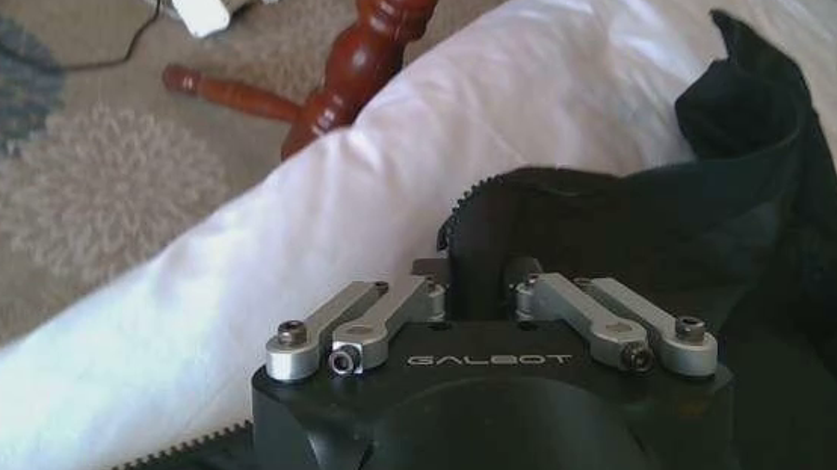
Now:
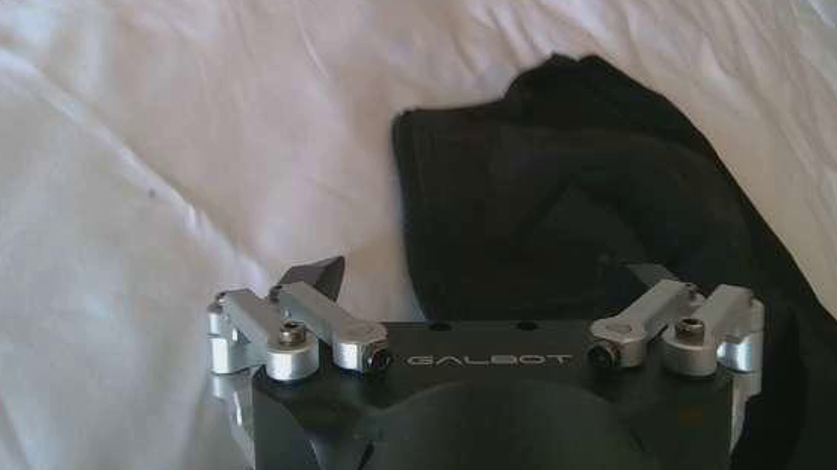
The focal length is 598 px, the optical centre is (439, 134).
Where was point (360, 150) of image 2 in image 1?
[587, 146]
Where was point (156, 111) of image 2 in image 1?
[501, 120]
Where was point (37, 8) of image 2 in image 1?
[437, 73]
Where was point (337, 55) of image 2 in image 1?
[563, 97]
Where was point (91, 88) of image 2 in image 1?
[475, 108]
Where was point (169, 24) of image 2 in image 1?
[491, 81]
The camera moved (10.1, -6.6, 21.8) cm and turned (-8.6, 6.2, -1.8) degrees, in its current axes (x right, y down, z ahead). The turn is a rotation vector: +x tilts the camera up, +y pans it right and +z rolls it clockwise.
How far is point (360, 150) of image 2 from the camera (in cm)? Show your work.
Match in image 1: (587, 146)
Lens distortion: small
Corrected for the turn = (587, 146) rotated by (8.6, -6.2, 1.8) degrees = (522, 60)
Disparity in x = 522 - 360 = 162 px
Pixels from centre = 522 - 439 = 83 px
Depth = (focal length · move right - pixels from centre · move ahead) / disparity = (598 · 10.1 - 83 · 21.8) / 162 = (6039.8 - 1809.4) / 162 = 4230.4 / 162 = 26.1 cm
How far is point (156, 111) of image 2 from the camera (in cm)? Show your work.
Match in image 1: (501, 120)
Lens distortion: small
Corrected for the turn = (501, 120) rotated by (8.6, -6.2, 1.8) degrees = (438, 30)
Disparity in x = 438 - 156 = 282 px
Pixels from centre = 438 - 439 = -1 px
Depth = (focal length · move right - pixels from centre · move ahead) / disparity = (598 · 10.1 - (-1) · 21.8) / 282 = (6039.8 - (-21.8)) / 282 = 6061.6 / 282 = 21.5 cm
